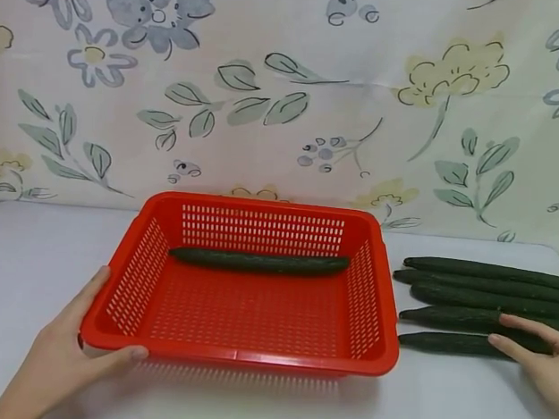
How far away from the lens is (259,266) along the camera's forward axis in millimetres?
645

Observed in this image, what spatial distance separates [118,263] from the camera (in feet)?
1.761

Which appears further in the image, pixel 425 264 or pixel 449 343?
pixel 425 264

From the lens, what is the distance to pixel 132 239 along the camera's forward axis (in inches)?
22.35

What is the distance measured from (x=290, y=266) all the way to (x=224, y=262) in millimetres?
101

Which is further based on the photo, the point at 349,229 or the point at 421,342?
the point at 349,229

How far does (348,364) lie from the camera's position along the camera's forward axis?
47.0cm

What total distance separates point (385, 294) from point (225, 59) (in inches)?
14.86

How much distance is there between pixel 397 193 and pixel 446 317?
212mm

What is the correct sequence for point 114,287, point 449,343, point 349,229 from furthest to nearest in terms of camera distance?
point 349,229 > point 449,343 > point 114,287

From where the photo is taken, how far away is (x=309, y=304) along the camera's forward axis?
2.066 feet

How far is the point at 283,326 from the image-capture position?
0.605 m

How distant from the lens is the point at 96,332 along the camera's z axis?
1.537 ft

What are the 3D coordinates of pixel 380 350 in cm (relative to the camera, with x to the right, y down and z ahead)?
(11.1, 17.0, 47.8)

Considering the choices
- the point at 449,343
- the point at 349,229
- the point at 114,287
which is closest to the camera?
the point at 114,287

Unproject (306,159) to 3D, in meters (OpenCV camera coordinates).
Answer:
(0.040, -0.083, 0.623)

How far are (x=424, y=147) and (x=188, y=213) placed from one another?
37.0 cm

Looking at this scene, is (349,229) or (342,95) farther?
(349,229)

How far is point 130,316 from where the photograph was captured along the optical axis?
554mm

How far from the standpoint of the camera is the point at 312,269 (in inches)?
25.56

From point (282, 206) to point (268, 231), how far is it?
56 mm

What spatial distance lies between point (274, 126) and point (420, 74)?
0.210 meters

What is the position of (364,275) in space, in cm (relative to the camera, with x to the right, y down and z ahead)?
(12.0, 10.2, 59.9)
